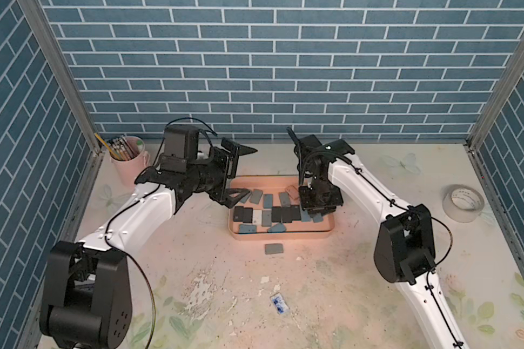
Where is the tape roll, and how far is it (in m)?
(463, 204), 1.096 m
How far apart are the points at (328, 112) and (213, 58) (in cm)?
37.5
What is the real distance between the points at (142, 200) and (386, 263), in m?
0.421
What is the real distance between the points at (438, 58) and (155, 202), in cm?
83.6
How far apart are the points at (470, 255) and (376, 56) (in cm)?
56.2
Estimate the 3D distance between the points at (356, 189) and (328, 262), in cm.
29.7
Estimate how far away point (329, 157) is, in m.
0.801
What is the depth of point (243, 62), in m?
1.059
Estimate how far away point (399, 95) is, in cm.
114.0
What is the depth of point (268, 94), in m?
1.141
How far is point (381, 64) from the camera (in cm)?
106.4
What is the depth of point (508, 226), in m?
1.109
